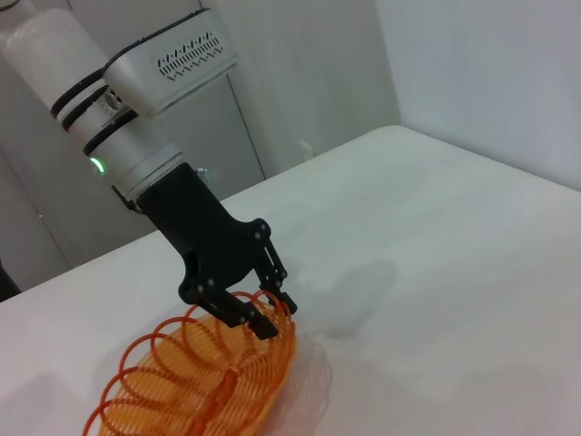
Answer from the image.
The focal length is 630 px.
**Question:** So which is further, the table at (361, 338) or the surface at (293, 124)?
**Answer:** the surface at (293, 124)

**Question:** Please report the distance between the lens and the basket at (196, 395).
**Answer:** 0.486 m

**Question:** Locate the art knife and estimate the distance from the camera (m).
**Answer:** not visible

